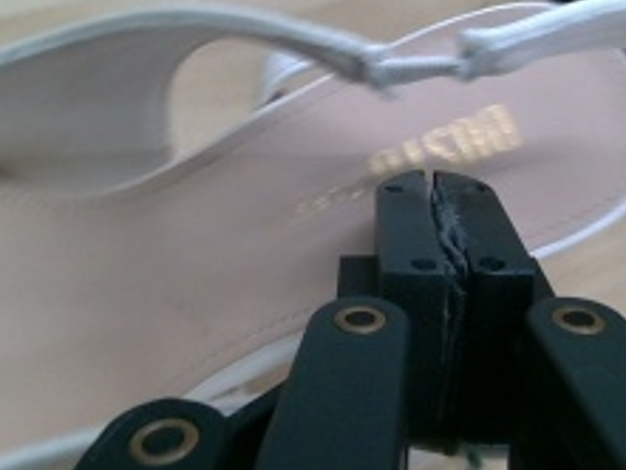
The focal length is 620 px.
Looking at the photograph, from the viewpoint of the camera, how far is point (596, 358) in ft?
0.213

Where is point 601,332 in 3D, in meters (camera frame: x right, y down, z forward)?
(0.034, 0.011, 0.069)

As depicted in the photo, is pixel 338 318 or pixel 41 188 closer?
pixel 338 318

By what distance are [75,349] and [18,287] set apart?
0.021 m

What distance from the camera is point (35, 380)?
0.504ft

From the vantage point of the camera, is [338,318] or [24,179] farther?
[24,179]

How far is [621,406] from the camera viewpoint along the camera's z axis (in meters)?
0.058

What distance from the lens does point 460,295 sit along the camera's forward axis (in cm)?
8.3

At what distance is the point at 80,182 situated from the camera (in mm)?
171

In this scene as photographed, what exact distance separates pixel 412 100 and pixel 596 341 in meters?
0.106

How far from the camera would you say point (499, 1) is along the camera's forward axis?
22.2 centimetres

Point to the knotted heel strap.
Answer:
(392,66)

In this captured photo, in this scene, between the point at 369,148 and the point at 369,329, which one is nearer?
the point at 369,329

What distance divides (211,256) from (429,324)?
0.094 m

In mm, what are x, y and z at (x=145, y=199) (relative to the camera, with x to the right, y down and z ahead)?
(-44, -10, 170)

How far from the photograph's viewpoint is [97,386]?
15.8 cm

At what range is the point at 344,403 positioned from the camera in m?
0.061

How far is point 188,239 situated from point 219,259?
0.010 m
